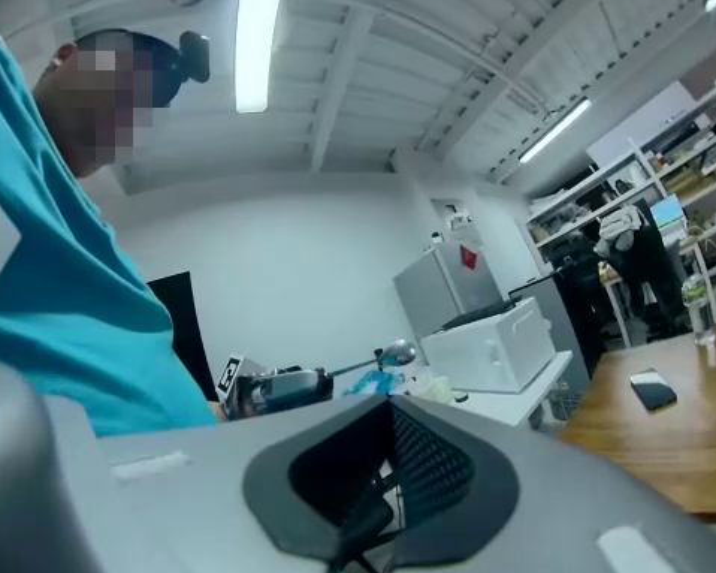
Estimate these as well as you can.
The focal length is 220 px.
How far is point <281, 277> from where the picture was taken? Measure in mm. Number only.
1621
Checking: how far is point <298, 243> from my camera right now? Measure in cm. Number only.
173.8
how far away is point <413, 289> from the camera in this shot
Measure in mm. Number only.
1631
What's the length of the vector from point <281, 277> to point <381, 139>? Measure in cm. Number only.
165.4
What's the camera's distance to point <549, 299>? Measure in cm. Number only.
108.9
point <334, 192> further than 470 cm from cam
No.
